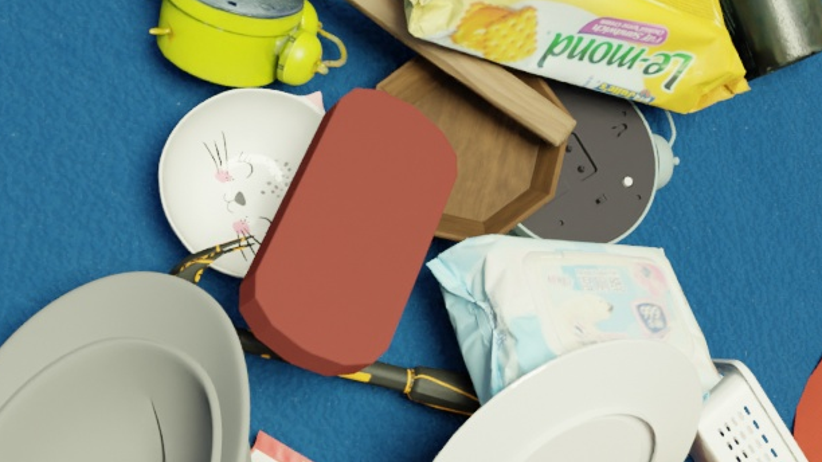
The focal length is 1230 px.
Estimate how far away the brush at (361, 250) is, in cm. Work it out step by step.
Edge pixels: (413, 106), (291, 364)
Actual size across the line of sight ≈ 16.2 cm
Size in pixels = √((413 - 291)² + (364 - 106)²) = 285 px
Depth = focal length · actual size / size in pixels = 1230 · 16.2 / 285 = 69.9 cm
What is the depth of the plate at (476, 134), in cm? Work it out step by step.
Edge pixels: (420, 58), (491, 233)
Actual size across the line of sight ≈ 11.9 cm
Size in pixels = √((491 - 420)² + (233 - 58)²) = 189 px
Depth = focal length · actual size / size in pixels = 1230 · 11.9 / 189 = 77.4 cm
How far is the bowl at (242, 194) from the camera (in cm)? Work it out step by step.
Edge pixels: (318, 91), (228, 275)
Actual size across the line of sight ≈ 12.4 cm
Size in pixels = √((318 - 228)² + (275 - 91)²) = 205 px
Depth = focal length · actual size / size in pixels = 1230 · 12.4 / 205 = 74.4 cm
